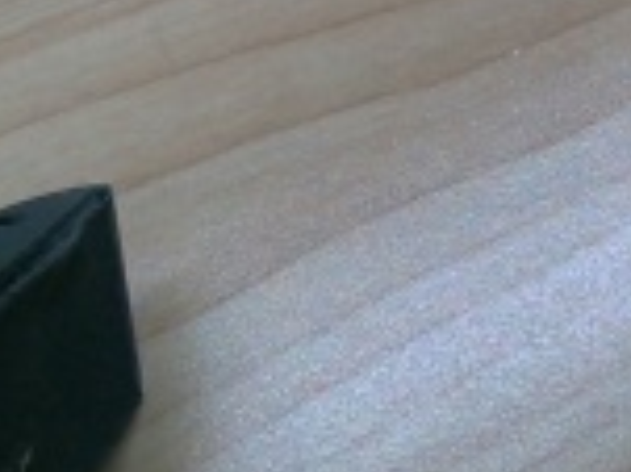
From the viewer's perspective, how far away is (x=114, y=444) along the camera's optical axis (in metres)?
0.10

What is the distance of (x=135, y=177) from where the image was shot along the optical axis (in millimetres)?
115

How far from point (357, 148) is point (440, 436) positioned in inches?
1.46

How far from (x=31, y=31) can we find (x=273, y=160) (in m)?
0.04

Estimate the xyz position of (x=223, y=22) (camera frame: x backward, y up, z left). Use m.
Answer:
(-0.123, 0.028, 0.011)

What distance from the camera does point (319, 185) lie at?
111mm

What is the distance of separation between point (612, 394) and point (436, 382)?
0.76 inches

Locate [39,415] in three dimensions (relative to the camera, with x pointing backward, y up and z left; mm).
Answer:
(-78, -15, 22)

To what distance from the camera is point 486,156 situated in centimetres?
10.9

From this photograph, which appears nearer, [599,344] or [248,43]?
[599,344]

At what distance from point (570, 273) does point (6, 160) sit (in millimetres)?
70

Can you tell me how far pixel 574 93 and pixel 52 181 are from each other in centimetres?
6.5

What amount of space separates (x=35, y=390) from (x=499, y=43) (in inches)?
2.76

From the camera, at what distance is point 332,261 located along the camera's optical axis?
10.7cm

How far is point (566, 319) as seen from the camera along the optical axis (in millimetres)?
99

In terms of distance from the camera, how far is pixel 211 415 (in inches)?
4.00

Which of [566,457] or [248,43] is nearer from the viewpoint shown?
[566,457]

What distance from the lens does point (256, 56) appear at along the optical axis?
120mm

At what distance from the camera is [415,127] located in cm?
11.2

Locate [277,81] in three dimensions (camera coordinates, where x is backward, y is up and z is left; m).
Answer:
(-0.118, 0.020, 0.004)
